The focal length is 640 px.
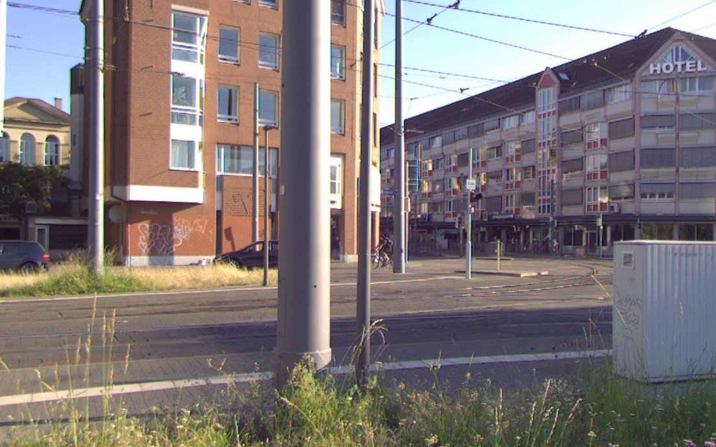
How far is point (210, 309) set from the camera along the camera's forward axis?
39.0 ft

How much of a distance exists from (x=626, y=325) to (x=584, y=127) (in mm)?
62803

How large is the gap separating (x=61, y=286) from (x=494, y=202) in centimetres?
6594

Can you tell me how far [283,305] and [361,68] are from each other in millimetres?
2169

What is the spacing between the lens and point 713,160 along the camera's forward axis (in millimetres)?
55446

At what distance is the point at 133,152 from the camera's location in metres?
32.8

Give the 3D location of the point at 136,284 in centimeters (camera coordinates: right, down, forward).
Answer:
(-598, 159, 1737)

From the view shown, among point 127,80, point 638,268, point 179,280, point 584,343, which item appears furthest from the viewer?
point 127,80

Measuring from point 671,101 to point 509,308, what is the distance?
172 feet

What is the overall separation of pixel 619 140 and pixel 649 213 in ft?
24.7

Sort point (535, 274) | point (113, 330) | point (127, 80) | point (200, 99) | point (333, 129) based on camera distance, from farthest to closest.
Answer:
point (333, 129) → point (200, 99) → point (127, 80) → point (535, 274) → point (113, 330)

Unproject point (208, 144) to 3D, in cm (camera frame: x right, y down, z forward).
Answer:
(-834, -420, 3562)

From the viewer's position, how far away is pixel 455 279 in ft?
64.7

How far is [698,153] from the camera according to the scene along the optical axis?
5594 centimetres

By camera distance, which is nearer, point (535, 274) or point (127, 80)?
point (535, 274)

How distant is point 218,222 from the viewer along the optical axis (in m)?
36.0

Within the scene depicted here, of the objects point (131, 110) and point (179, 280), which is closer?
point (179, 280)

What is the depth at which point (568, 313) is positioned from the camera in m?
11.5

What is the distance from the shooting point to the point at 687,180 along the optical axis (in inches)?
2213

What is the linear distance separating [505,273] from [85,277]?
13893 millimetres

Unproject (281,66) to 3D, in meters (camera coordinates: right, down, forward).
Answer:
(-0.53, -1.06, 4.50)

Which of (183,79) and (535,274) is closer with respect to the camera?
(535,274)

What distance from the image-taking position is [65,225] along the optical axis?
145 ft
